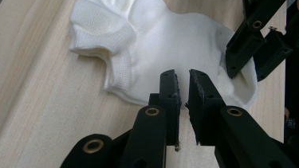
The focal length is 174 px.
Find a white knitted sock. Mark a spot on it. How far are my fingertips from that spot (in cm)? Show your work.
Where the fingertips would meet: pixel (182, 84), depth: about 11.4 cm
White knitted sock: pixel (157, 51), depth: about 12.3 cm
Ahead = object depth - fingertip depth = 12.3 - 11.4 = 0.9 cm
Right of the fingertips: about -1.6 cm
Down from the fingertips: about -2.2 cm
Distance = sqrt(ahead^2 + right^2 + down^2) = sqrt(0.9^2 + (-1.6)^2 + (-2.2)^2) = 2.9 cm
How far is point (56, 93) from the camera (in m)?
0.126
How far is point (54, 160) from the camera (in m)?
0.114
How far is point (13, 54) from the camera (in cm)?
12.8
